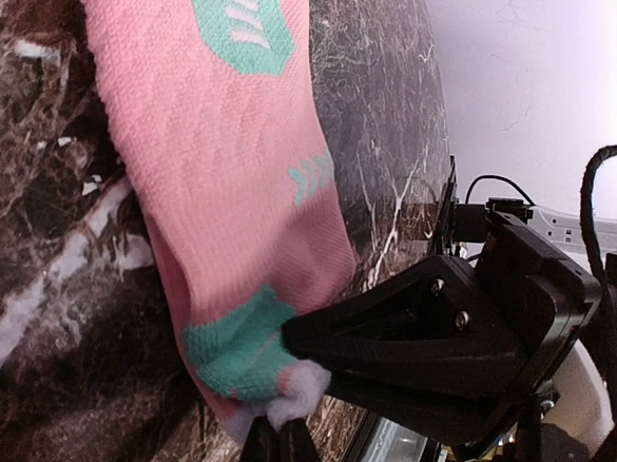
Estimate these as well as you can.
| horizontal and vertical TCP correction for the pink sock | Left: 2.0 cm; up: 9.1 cm |
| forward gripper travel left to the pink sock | 3.4 cm |
